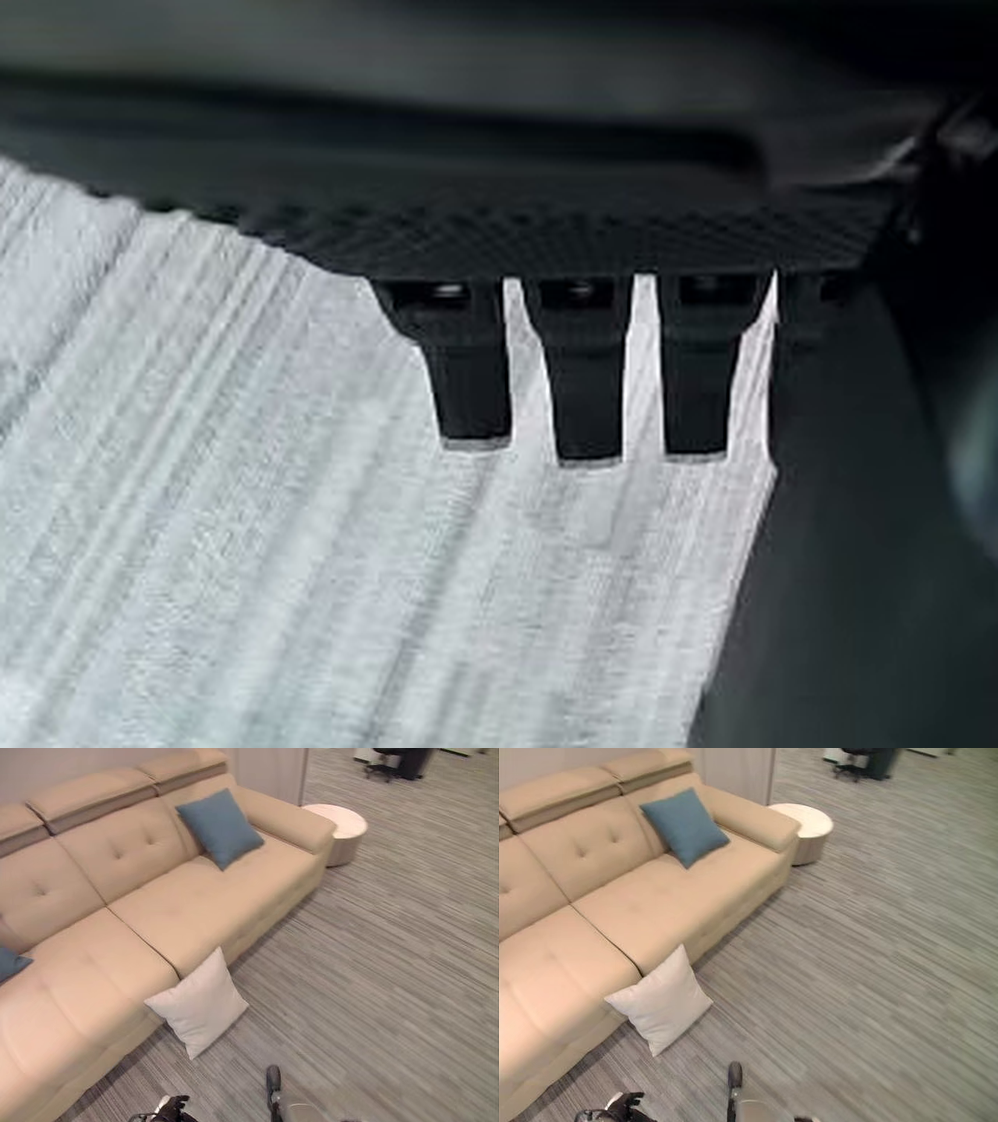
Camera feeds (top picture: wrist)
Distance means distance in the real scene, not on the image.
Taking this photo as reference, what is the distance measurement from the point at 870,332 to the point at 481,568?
553 millimetres

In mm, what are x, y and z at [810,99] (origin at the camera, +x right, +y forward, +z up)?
(22, 59, 19)

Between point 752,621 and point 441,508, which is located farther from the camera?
point 441,508

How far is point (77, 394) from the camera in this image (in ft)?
2.112

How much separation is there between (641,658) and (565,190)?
0.557m

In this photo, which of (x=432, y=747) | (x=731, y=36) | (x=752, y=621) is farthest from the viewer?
(x=432, y=747)

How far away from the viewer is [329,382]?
2.083ft

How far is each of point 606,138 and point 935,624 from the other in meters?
0.042

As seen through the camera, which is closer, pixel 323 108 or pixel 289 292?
pixel 323 108

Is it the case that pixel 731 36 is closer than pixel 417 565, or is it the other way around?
pixel 731 36

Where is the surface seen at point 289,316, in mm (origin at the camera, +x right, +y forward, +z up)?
(-142, 648, 41)

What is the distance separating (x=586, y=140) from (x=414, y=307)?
62mm

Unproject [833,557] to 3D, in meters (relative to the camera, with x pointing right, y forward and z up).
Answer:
(0.026, 0.067, -0.015)

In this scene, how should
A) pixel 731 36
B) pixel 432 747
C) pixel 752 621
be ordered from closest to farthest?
pixel 731 36 → pixel 752 621 → pixel 432 747

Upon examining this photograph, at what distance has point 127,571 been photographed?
612 millimetres

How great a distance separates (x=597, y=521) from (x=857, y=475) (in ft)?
1.795

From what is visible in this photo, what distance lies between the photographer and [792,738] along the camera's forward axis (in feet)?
0.243

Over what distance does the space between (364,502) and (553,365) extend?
48.5cm

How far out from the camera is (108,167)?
66 mm

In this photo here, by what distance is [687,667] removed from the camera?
0.578 meters

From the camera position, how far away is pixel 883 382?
0.203 ft

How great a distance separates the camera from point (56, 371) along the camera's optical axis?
2.128 feet

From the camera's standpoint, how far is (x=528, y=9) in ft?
0.181
